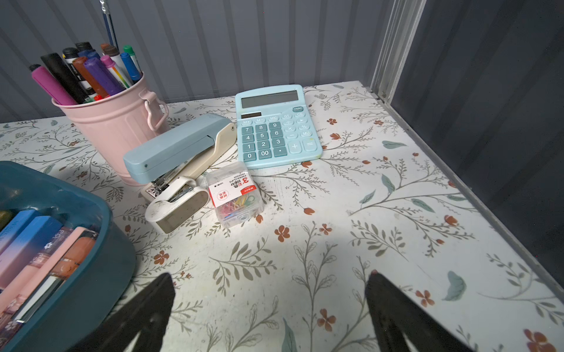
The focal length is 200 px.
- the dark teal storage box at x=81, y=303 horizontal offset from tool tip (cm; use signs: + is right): -14.0
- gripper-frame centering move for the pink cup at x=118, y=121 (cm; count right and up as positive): [-17.5, 3.7]
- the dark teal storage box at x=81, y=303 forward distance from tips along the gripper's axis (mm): 24
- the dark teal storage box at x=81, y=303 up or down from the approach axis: down
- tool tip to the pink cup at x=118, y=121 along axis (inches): 6.2
